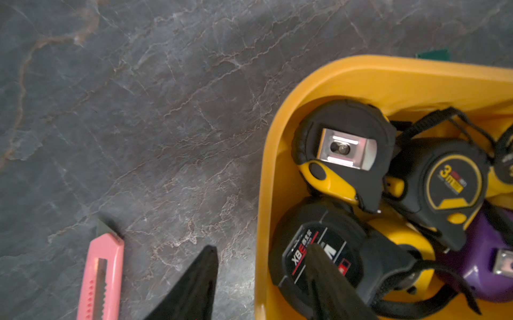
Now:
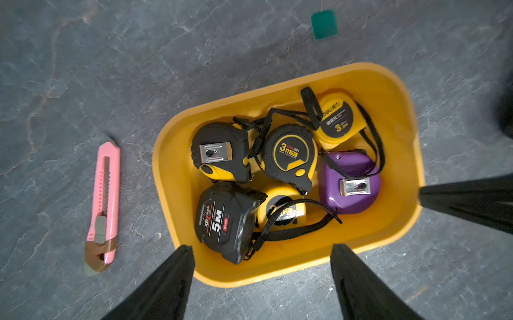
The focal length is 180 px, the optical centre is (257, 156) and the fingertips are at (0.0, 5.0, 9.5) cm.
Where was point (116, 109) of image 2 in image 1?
[121, 179]
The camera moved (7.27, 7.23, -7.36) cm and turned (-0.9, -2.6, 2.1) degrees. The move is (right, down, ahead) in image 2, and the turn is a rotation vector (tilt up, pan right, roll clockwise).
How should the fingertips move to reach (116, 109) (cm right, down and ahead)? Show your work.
Match in image 1: (121, 179)
Lens distortion: small
With the camera's turn undone = (121, 179) rotated by (0.9, 2.6, -2.1) degrees = (135, 180)
Parallax in y = 180 - 109 = 71 px
Pixels from centre = 180 - 156 = 24 px
Depth = (focal length * move down - pixels from centre * move ahead) / parallax = (180 * 7.23 - 24 * (-7.36)) / 71 = (1301.4 - (-176.64)) / 71 = 1478.04 / 71 = 20.8 cm
Right of the camera ~ -16.4 cm
Down from the camera ~ -5.1 cm
From the fingertips = (right, down, depth) - fingertips = (-16.4, -5.1, 20.8) - (0.0, 5.0, 9.5) = (-16.4, -10.1, 11.3) cm
Is that point where the fingertips would close? no
